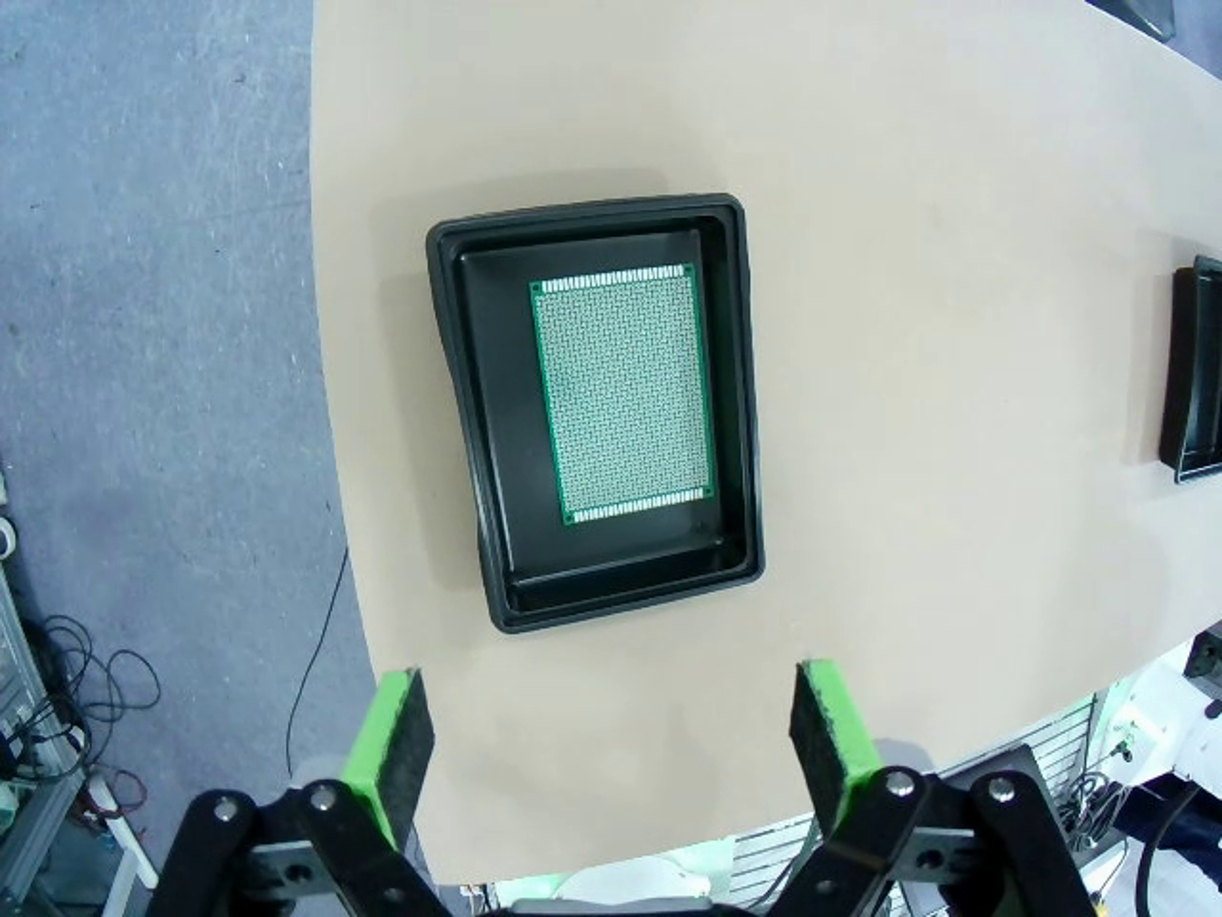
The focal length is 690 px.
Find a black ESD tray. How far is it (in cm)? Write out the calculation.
Location: (554, 572)
Edge pixels: (581, 204), (634, 606)
Apparent size = √((634 - 581)² + (606 - 204)²) = 405 px
Real size ≈ 19.0 cm
Distance = focal length × real size / apparent size = 690 × 19.0 / 405 = 32.4 cm
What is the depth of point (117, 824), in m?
1.206
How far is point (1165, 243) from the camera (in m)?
0.404
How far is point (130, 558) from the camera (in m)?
1.100
